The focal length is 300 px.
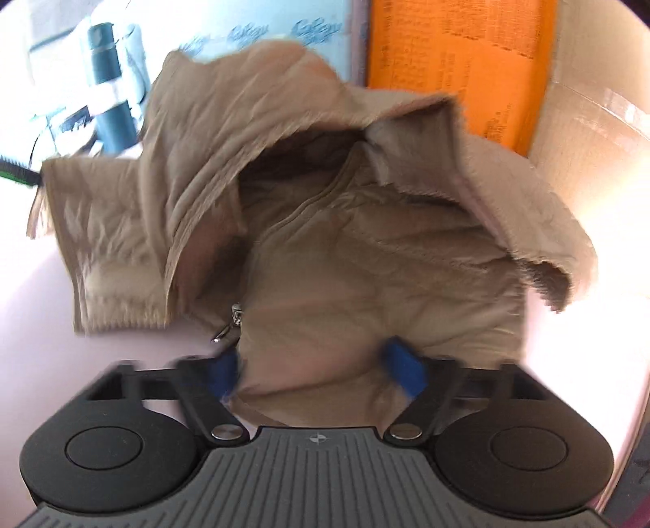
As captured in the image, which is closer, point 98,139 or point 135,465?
point 135,465

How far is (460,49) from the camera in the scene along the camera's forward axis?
0.747ft

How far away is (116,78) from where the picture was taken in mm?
311

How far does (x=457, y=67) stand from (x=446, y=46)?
0.025 m

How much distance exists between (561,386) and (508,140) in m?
0.259

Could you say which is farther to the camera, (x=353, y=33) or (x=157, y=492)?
(x=353, y=33)

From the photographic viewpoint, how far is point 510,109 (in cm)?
24.0

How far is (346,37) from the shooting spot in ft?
0.832

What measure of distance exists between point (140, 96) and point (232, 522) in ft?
1.852

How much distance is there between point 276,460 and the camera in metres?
0.048

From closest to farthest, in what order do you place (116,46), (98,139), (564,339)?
(564,339)
(116,46)
(98,139)

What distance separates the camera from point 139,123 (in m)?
0.429

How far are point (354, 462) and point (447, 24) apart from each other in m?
0.359

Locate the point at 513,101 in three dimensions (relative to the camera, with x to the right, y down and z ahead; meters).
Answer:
(0.208, -0.177, 0.232)

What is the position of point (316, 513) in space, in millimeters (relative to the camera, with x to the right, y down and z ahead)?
(0, 38, 36)

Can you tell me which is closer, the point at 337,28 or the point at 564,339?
the point at 564,339

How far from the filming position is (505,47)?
0.198 meters

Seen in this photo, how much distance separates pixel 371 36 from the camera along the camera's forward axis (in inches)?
10.48

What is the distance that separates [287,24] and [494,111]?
0.248 metres

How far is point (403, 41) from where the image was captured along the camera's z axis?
0.833 feet

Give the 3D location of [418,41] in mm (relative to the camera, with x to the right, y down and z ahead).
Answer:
(111, -247, 245)

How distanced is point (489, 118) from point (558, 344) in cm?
24.2

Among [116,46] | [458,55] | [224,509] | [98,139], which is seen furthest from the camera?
[98,139]
